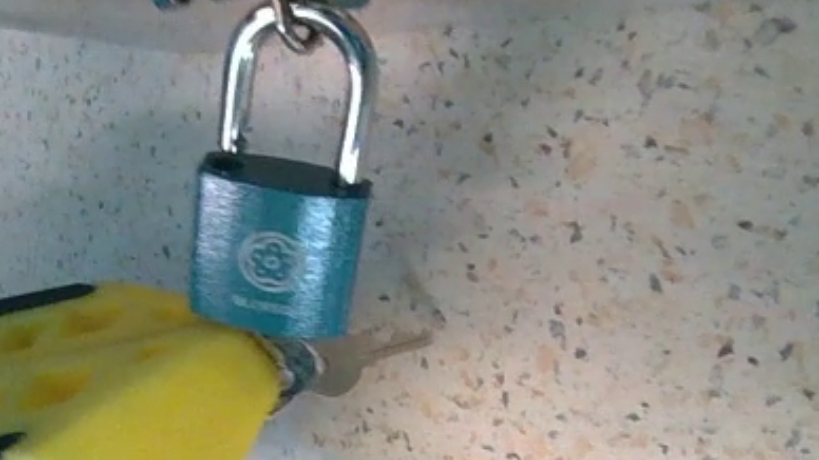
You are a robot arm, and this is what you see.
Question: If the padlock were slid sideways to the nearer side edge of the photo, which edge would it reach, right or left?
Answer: Left.

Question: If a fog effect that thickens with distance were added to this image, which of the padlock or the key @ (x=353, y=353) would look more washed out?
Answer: The key.

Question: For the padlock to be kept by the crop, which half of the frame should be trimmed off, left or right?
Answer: Right.

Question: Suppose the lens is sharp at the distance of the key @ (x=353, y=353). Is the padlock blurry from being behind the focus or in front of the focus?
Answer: In front of the focus.

